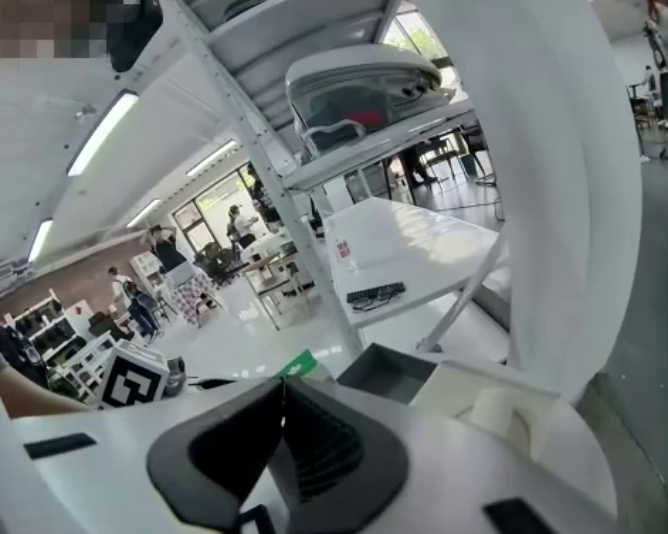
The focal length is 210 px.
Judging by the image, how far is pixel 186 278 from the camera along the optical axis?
2.80 metres

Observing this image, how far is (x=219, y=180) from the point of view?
3590 mm

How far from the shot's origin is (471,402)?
0.18 meters

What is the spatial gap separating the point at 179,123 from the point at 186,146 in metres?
0.69

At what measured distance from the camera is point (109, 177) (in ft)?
6.82

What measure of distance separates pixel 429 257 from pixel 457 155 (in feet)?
11.80

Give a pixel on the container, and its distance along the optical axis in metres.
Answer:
[389, 371], 0.336 metres

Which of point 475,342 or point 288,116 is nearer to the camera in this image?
point 475,342

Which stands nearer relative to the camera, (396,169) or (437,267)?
(437,267)

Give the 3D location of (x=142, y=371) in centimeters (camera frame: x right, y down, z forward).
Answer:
(-17.5, 10.1, 13.7)

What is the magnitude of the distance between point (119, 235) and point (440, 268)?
545.5cm

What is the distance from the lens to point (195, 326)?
288.7cm

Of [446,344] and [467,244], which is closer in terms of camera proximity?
[467,244]

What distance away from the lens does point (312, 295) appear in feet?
7.88

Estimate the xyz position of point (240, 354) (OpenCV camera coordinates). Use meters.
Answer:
(-0.882, 0.861, 1.834)

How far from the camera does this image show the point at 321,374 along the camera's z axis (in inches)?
11.12

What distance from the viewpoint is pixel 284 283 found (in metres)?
1.93

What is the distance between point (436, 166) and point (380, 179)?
1033 mm
